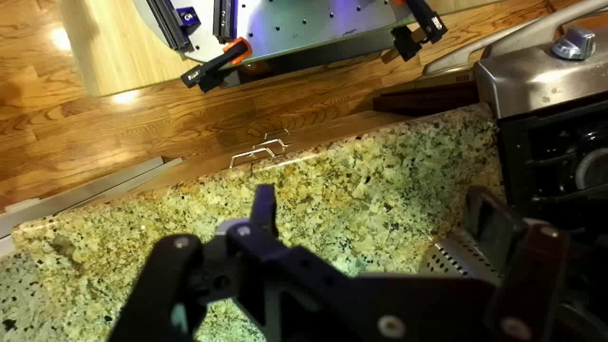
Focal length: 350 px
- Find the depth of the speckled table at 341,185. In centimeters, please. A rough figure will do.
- The camera is 53 centimeters from the speckled table at 341,185.
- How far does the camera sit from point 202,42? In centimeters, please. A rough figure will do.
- About 50 centimeters from the camera.
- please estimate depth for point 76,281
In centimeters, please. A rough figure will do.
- About 55 centimeters.
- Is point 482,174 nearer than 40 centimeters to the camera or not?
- nope
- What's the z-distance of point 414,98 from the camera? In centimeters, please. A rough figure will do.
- It's 84 centimeters away.
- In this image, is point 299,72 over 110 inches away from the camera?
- nope
